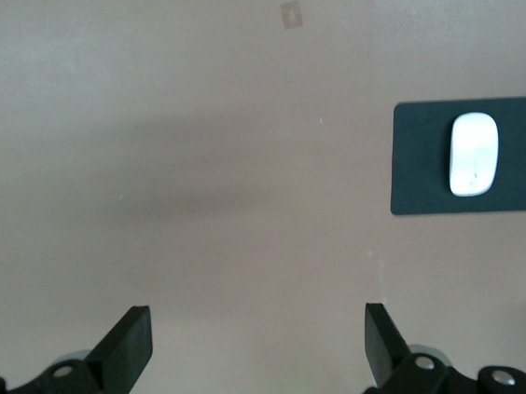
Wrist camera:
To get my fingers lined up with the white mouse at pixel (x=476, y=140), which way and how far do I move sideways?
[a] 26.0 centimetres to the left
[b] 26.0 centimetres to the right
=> b
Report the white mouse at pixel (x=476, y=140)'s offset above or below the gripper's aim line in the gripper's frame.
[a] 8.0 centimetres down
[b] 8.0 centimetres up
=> b
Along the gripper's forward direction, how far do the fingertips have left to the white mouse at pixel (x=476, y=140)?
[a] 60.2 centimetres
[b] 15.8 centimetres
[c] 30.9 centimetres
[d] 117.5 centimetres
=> c
